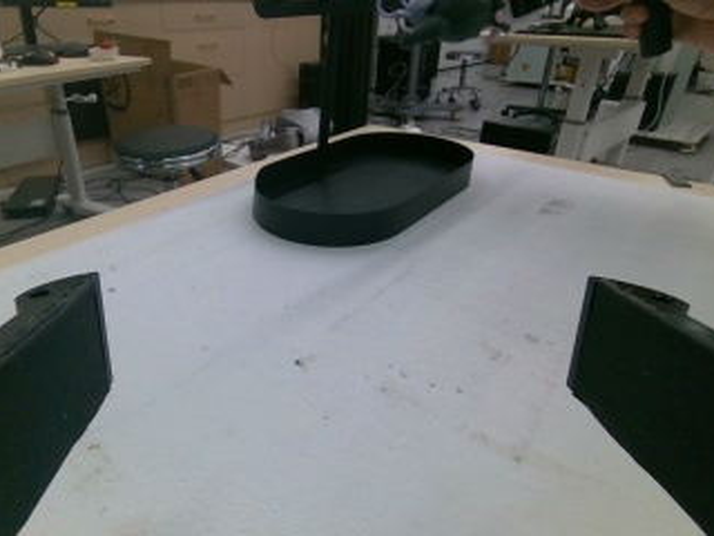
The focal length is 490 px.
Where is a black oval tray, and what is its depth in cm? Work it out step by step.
Position in the image: (346, 193)
Edges: (255, 188), (462, 188)
Size in pixels = 462 - 255 = 207 px
True size ~ 21.8 cm
Depth = focal length * true size / size in pixels = 490 * 21.8 / 207 = 51.6 cm
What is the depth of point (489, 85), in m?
4.055
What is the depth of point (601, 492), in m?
0.206
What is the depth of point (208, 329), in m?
0.308
